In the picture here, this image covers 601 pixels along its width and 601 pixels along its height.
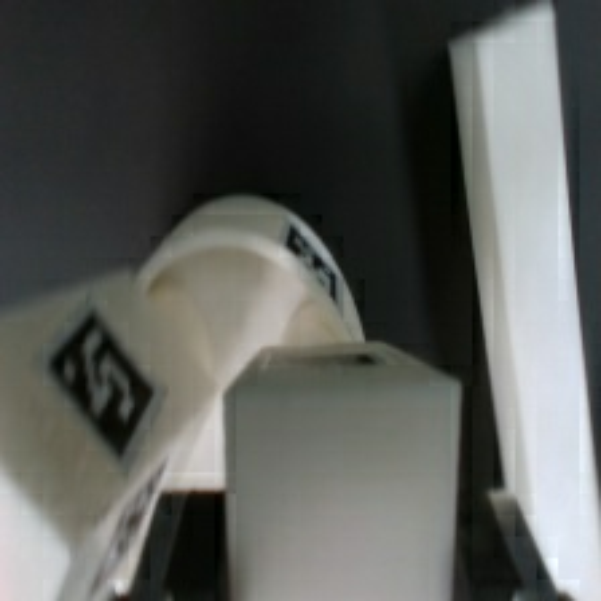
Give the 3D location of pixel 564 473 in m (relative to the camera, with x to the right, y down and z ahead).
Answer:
(0.081, 0.031, 0.132)

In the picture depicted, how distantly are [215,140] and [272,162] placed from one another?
0.81 inches

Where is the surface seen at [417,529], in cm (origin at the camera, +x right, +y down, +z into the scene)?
(1.9, 2.2, 7.0)

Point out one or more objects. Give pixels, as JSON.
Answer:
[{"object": "held leg", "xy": [344, 452]}, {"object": "curved seat", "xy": [242, 256]}]

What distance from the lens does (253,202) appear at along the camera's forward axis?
0.150 metres

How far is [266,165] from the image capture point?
15.2 centimetres

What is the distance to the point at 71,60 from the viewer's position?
15.1cm

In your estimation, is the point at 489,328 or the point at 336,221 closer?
the point at 489,328

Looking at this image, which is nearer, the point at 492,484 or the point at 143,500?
the point at 143,500

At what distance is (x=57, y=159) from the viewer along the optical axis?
0.157 metres

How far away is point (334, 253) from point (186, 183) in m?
0.056

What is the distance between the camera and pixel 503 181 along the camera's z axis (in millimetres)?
118

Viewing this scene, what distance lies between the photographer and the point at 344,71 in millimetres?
145

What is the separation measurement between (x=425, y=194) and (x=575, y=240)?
0.175ft

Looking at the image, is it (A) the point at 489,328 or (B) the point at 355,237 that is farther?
(B) the point at 355,237

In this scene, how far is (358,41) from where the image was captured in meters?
0.143

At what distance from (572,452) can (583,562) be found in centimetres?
2.4

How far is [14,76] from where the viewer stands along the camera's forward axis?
15.3cm
